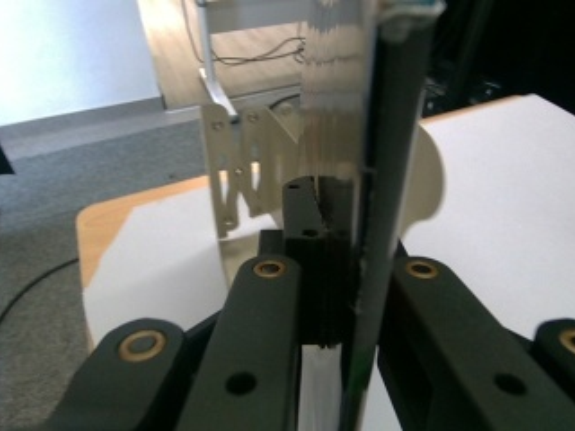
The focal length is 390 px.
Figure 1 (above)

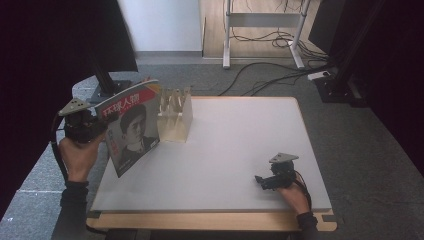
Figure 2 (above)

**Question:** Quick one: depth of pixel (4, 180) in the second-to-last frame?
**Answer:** 1.47m

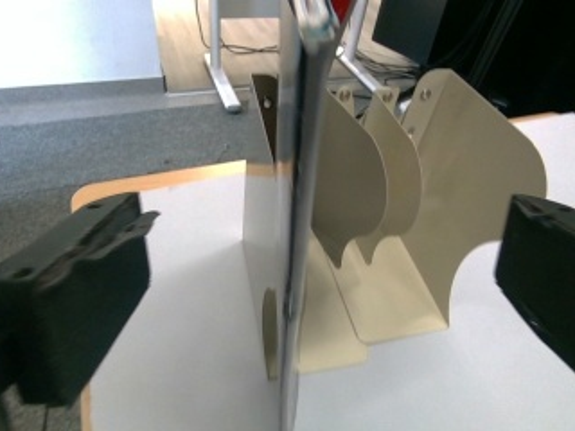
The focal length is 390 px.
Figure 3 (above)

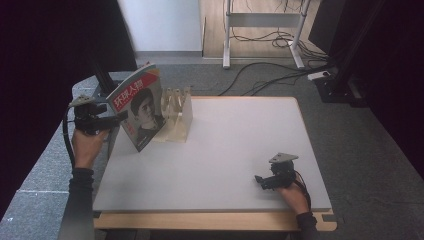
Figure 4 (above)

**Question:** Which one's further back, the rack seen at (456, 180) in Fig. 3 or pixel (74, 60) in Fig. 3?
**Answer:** Pixel (74, 60) in Fig. 3

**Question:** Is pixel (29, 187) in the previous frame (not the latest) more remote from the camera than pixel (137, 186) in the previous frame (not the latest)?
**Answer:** Yes

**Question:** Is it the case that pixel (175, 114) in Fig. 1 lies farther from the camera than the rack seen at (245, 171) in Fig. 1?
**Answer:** Yes

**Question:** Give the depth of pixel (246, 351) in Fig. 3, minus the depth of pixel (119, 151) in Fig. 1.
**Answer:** -1.30m

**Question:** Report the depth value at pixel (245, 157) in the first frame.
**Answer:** 0.37m

